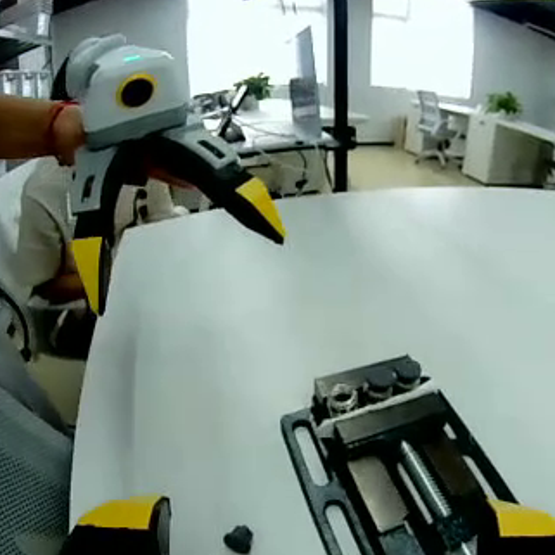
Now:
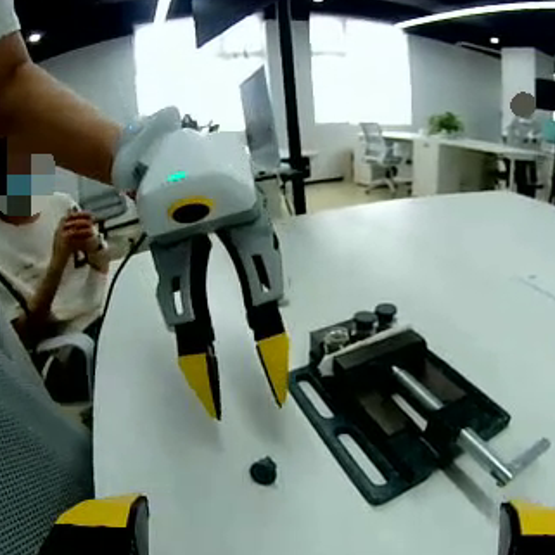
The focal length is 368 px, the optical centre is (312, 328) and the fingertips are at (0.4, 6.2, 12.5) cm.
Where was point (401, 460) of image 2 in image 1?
out of view
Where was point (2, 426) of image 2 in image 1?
out of view
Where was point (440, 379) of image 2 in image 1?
[453, 461]
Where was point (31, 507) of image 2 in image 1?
[15, 531]
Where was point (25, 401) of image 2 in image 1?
[0, 421]
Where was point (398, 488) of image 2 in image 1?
out of view
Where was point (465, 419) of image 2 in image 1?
[467, 537]
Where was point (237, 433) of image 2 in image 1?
[217, 490]
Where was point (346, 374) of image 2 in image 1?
[347, 446]
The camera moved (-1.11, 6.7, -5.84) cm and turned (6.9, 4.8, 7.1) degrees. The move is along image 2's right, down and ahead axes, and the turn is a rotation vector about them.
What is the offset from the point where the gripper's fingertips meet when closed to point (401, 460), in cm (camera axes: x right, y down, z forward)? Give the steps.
Same point in image 1: out of view, so can't triangulate
Depth by eye ≈ 22.9 cm
Right of the camera ≈ 6.0 cm
Down from the camera ≈ 8.8 cm
Offset = (right, down, depth) - fingertips = (6.0, 8.8, 22.9) - (0.4, 6.2, 12.5) = (5.6, 2.6, 10.4) cm
Would closing now pinch that exact spot? no
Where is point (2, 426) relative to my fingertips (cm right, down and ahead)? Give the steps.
Same point in image 1: out of view, so can't triangulate
Depth by eye ≈ 20.2 cm
Right of the camera ≈ -24.0 cm
Down from the camera ≈ 7.6 cm
Offset = (right, down, depth) - fingertips = (-24.0, 7.6, 20.2) - (0.4, 6.2, 12.5) = (-24.4, 1.4, 7.7) cm
Would closing now pinch that exact spot? no
